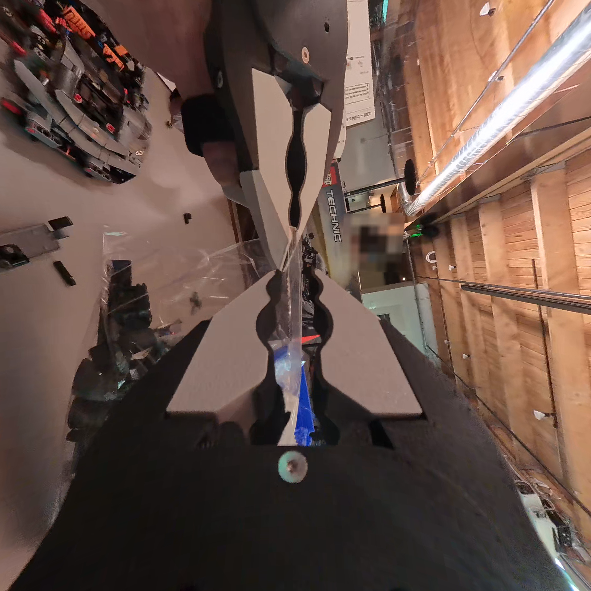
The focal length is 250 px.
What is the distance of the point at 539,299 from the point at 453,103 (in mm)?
4199

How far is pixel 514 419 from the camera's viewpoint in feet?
13.97

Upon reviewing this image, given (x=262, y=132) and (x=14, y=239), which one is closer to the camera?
(x=262, y=132)

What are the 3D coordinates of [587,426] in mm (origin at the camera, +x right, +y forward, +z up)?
(3458, 2936, -1547)

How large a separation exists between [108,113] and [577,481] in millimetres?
5178

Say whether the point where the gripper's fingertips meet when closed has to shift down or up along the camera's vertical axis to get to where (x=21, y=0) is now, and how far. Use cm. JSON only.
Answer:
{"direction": "up", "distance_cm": 23.3}

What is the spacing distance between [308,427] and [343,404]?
0.58 m

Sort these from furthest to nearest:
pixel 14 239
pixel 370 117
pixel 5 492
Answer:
pixel 370 117 > pixel 14 239 > pixel 5 492

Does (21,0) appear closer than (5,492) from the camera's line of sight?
No

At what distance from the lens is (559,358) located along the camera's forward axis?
293.4 cm

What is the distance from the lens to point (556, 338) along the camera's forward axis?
292.2 cm

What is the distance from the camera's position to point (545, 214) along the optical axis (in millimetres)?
2811

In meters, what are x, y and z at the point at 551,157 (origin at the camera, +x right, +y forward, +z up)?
(2.549, 2.466, 1.373)

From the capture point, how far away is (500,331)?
415.0cm

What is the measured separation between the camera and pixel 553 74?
5.940 ft

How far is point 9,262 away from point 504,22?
463.2 centimetres

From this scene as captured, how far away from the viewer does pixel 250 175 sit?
5.00 inches

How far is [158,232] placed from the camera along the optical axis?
352 mm

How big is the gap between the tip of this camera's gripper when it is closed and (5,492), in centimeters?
25.2

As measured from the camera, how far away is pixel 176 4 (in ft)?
0.38

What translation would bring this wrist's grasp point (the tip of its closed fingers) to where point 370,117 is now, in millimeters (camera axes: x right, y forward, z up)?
(183, 454, 420)

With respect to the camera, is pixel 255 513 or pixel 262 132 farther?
pixel 262 132

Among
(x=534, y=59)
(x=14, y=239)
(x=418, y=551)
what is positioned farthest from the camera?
(x=534, y=59)

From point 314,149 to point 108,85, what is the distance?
0.884ft

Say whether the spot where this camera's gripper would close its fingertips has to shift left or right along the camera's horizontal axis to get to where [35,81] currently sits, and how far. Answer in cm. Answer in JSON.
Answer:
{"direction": "left", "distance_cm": 20.8}

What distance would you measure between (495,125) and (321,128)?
347.5 cm

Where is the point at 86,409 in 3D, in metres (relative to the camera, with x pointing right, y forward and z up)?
(-0.157, 0.186, -0.085)
